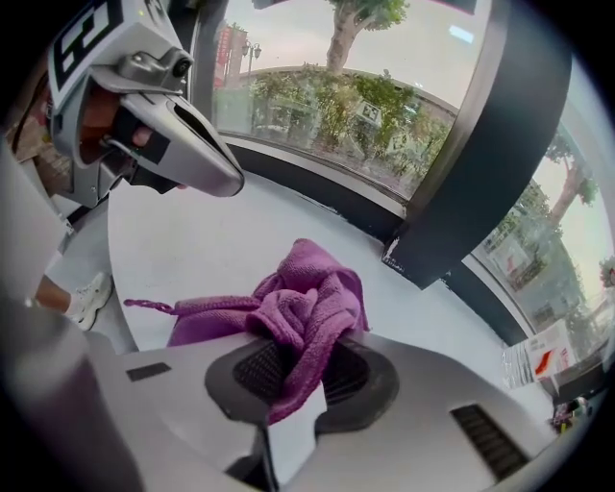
[request] nearer the camera? pixel (248,292) or the crumpled purple cloth near (298,306)
Answer in JSON.
[reply] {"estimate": "crumpled purple cloth near (298,306)"}
[request] How far does the camera sit from pixel (385,152), in millimetres? Answer in JSON.
[reply] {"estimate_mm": 211}
[request] Which has the larger depth value, pixel (306,306) or pixel (366,240)? Answer in JSON.
[reply] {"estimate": "pixel (366,240)"}
